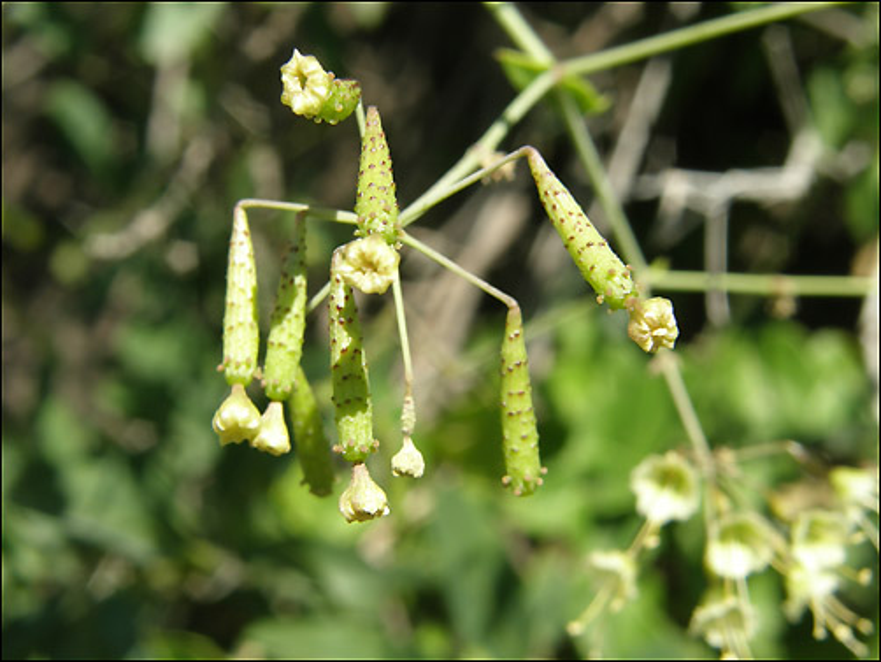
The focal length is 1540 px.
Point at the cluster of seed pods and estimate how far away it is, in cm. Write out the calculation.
Pixel: (346, 325)
Opposite edges: (223, 360), (623, 266)
Apparent size = sqrt((623 - 223)^2 + (360 - 266)^2) = 411 px
True size: about 1.7 cm
Distance from the camera = focal length * true size / apparent size = 1540 * 1.7 / 411 = 6.4 cm
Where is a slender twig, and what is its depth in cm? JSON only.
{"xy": [457, 269], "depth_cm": 6.6}
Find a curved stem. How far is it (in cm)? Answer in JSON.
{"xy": [300, 208], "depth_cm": 6.6}
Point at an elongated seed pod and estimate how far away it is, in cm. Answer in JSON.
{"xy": [348, 369], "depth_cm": 6.4}
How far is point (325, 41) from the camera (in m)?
0.099
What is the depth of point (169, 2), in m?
0.089
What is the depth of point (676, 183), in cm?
9.8
